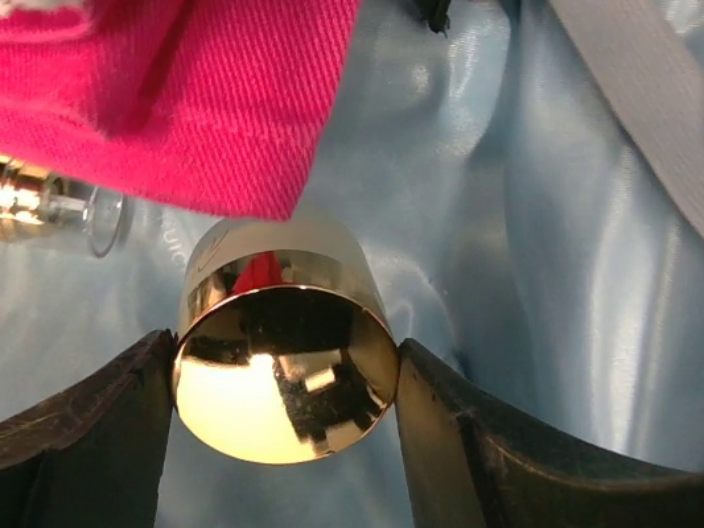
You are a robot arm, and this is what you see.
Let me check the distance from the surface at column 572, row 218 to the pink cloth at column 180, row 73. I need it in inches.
Roughly 4.3 inches in a straight line.
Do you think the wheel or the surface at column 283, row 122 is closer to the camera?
I don't see any wheel in this image.
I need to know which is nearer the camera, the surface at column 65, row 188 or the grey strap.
It looks like the grey strap is nearer.
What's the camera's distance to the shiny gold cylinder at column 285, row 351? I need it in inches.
5.0 inches, roughly.
